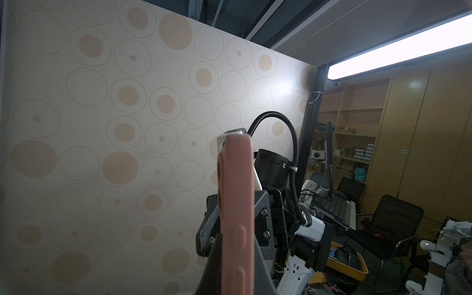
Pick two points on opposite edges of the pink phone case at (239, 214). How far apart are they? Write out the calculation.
Physical size ≈ 1.3 cm
Edges: (220, 215), (253, 214)
Apparent size = √((253 − 220)² + (215 − 214)²) = 33 px
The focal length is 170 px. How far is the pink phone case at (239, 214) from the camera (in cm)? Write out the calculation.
Depth = focal length × physical size / apparent size = 170 × 1.3 / 33 = 6.7 cm
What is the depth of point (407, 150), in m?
2.52
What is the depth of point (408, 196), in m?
2.44
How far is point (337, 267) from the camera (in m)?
1.05
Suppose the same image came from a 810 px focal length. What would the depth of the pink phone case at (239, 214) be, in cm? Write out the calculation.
Depth = focal length × physical size / apparent size = 810 × 1.3 / 33 = 31.9 cm
